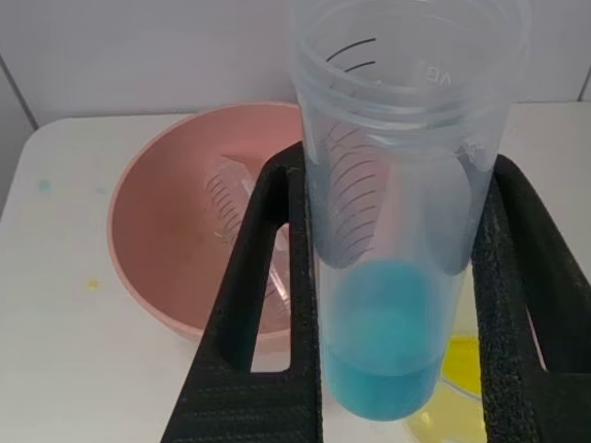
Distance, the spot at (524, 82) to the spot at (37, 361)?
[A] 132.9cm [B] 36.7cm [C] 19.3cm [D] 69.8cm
B
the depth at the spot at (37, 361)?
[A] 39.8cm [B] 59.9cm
A
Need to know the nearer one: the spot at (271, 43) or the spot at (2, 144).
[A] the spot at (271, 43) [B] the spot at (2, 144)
A
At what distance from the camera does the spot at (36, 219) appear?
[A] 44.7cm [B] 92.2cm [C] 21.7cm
A
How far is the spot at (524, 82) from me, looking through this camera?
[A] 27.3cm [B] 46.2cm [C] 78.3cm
B
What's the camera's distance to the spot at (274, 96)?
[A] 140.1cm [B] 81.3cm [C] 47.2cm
C
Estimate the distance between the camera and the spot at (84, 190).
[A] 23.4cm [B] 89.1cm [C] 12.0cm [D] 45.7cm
D
